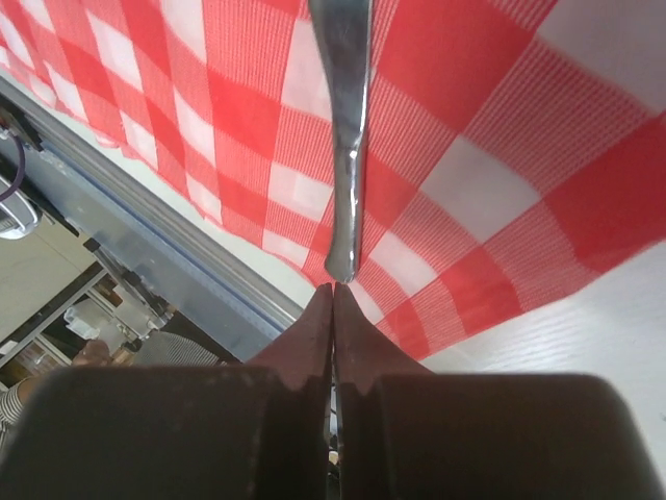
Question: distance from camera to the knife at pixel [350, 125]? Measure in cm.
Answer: Approx. 13.2 cm.

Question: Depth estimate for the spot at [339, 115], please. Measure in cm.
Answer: Approx. 13.1 cm.

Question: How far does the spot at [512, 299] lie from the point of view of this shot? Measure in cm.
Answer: Approx. 13.5 cm.

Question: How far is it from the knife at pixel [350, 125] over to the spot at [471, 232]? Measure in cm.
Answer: Approx. 5.4 cm.

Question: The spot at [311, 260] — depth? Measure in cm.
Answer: Approx. 23.6 cm.

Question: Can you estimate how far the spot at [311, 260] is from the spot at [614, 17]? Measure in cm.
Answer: Approx. 18.2 cm.

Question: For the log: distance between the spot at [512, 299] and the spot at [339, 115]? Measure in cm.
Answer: Approx. 8.3 cm.

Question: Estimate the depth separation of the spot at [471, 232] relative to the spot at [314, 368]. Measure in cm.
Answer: Approx. 5.5 cm.

